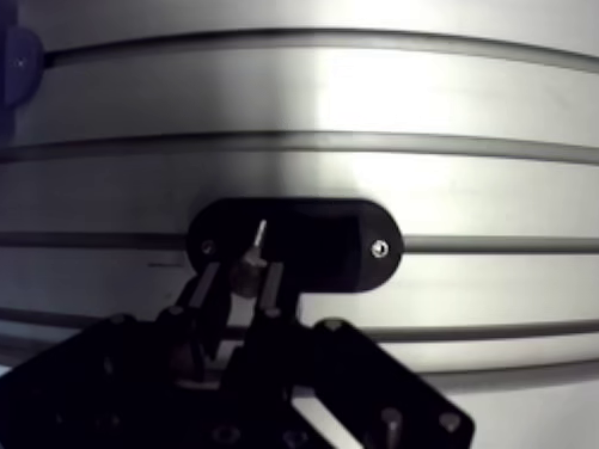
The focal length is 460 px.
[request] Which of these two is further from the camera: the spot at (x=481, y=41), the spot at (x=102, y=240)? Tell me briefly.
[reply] That would be the spot at (x=102, y=240).
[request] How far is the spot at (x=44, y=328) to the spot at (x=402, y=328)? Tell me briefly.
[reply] Around 21.6 cm, point to point.
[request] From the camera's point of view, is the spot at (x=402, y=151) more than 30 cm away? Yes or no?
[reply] No.
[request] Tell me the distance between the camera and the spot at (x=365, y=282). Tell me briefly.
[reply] Approximately 21.5 cm.
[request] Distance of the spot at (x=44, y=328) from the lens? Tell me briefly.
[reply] Somewhere near 25.0 cm.
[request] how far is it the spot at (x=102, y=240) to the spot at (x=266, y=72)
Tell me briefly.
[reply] Just about 12.6 cm.
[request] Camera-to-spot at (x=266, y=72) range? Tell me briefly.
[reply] 20.8 cm, roughly.
